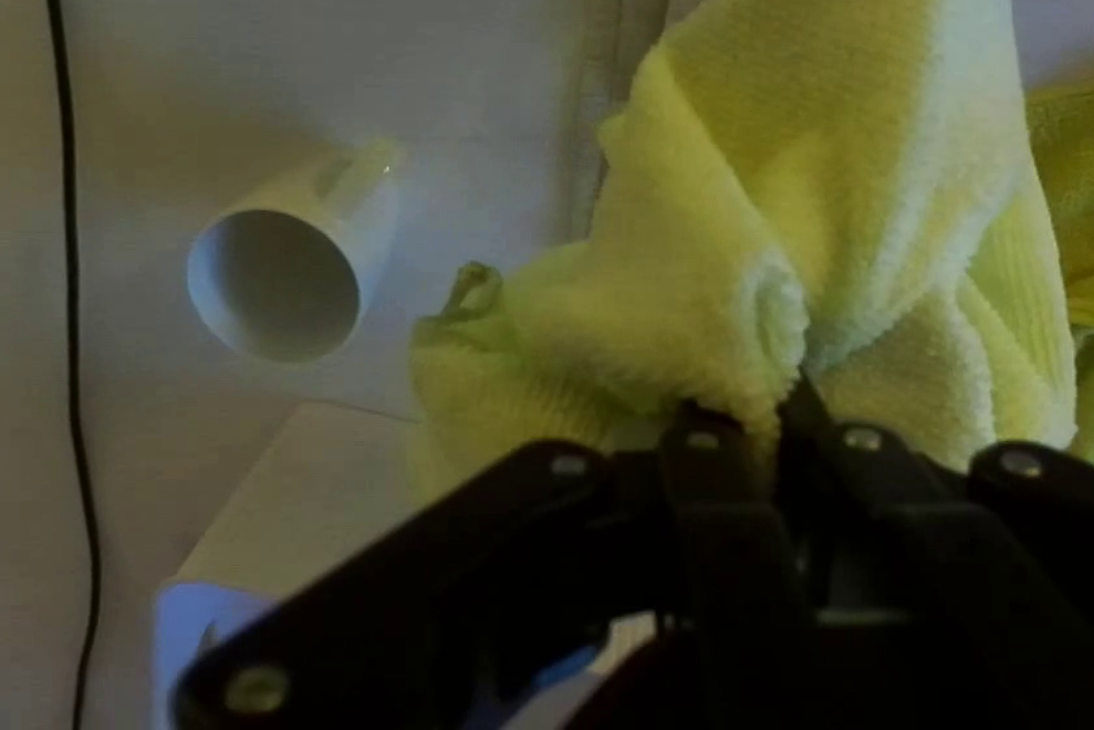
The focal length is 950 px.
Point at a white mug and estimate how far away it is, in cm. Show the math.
Position in the image: (288, 256)
Edges: (211, 328), (396, 199)
Apparent size = √((396 − 211)² + (328 − 199)²) = 226 px
Physical size ≈ 11.7 cm
Depth = focal length × physical size ÷ apparent size = 950 × 11.7 ÷ 226 = 49.2 cm
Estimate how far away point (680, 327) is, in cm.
14.0
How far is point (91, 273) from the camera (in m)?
0.560
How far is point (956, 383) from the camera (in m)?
0.153
